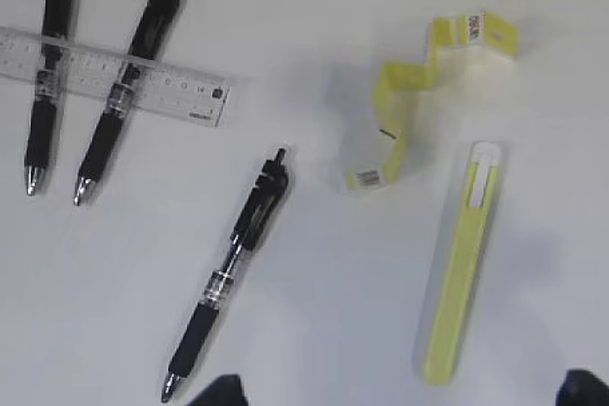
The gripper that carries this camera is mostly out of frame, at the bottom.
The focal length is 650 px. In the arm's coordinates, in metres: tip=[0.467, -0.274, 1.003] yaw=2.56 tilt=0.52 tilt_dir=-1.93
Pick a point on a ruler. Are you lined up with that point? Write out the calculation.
Ruler: at (182, 92)
Where the gripper would land: (442, 336)
Error right in the picture: about -0.143 m
Error up in the picture: about 0.136 m
Picture right, in the arm's axes = (cos(yaw), sin(yaw)) = (cos(2.56), sin(2.56)) = (-0.836, 0.549)
Picture up, in the arm's axes = (-sin(yaw), cos(yaw)) = (-0.549, -0.836)
Move = error right * picture right + error up * picture up = -0.143 * (-0.836, 0.549) + 0.136 * (-0.549, -0.836) = (0.045, -0.192) m
Goal = tip + move = (0.467, -0.274) + (0.045, -0.192) = (0.512, -0.466) m
Length of the move = sqrt(0.045^2 + (-0.192)^2) = 0.197 m
Lined up (within 0.02 m)? 0.197 >= 0.02, so no
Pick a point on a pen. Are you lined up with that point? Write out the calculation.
Pen: at (271, 184)
Where the gripper would land: (442, 336)
Error right in the picture: about -0.091 m
Error up in the picture: about 0.082 m
Picture right, in the arm's axes = (cos(yaw), sin(yaw)) = (cos(2.56), sin(2.56)) = (-0.836, 0.549)
Picture up, in the arm's axes = (-sin(yaw), cos(yaw)) = (-0.549, -0.836)
Move = error right * picture right + error up * picture up = -0.091 * (-0.836, 0.549) + 0.082 * (-0.549, -0.836) = (0.031, -0.119) m
Goal = tip + move = (0.467, -0.274) + (0.031, -0.119) = (0.498, -0.393) m
Length of the move = sqrt(0.031^2 + (-0.119)^2) = 0.123 m
Lined up (within 0.02 m)? 0.123 >= 0.02, so no
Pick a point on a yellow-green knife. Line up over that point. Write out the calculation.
Yellow-green knife: at (482, 171)
Where the gripper would land: (442, 336)
Error right in the picture: about 0.022 m
Error up in the picture: about 0.084 m
Picture right, in the arm's axes = (cos(yaw), sin(yaw)) = (cos(2.56), sin(2.56)) = (-0.836, 0.549)
Picture up, in the arm's axes = (-sin(yaw), cos(yaw)) = (-0.549, -0.836)
Move = error right * picture right + error up * picture up = 0.022 * (-0.836, 0.549) + 0.084 * (-0.549, -0.836) = (-0.065, -0.058) m
Goal = tip + move = (0.467, -0.274) + (-0.065, -0.058) = (0.402, -0.332) m
Length of the move = sqrt((-0.065)^2 + (-0.058)^2) = 0.087 m
Lined up before moving (within 0.02 m)? 0.087 >= 0.02, so no
